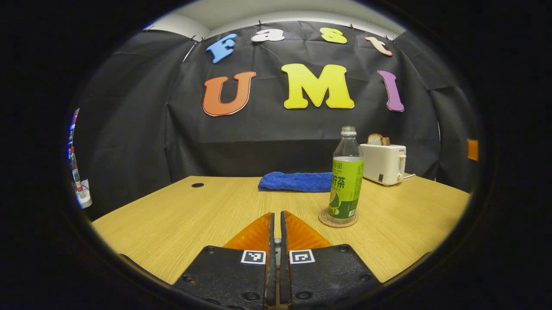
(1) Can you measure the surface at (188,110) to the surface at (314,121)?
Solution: 64.7 cm
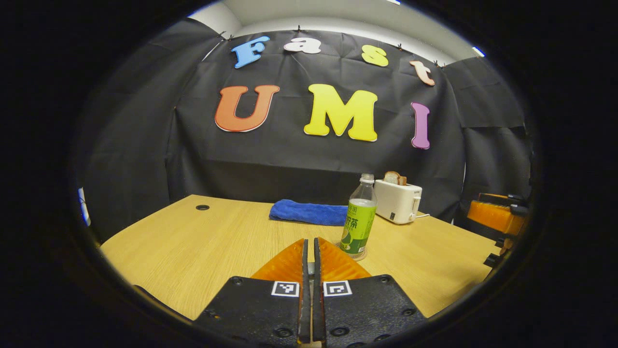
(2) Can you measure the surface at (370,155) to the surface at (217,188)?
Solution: 69.1 cm
